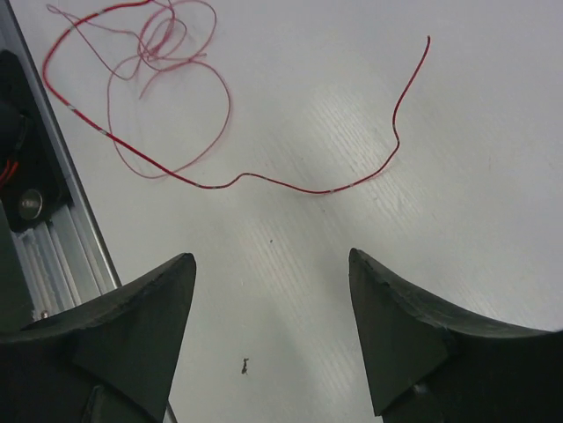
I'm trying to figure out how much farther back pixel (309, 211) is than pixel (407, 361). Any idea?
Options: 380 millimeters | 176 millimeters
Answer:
176 millimeters
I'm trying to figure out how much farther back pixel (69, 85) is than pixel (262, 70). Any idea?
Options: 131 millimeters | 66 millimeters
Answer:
66 millimeters
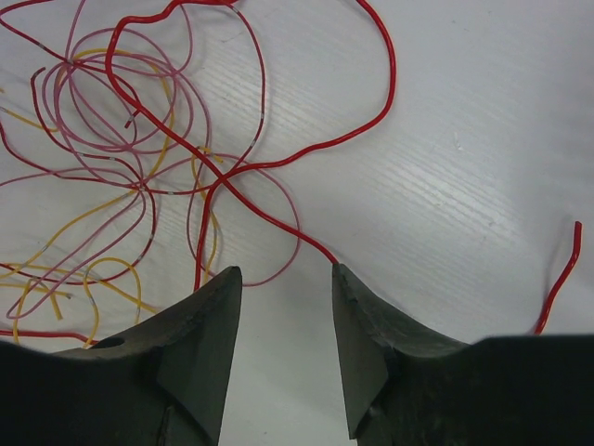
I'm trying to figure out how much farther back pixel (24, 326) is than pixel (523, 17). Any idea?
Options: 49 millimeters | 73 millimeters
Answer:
49 millimeters
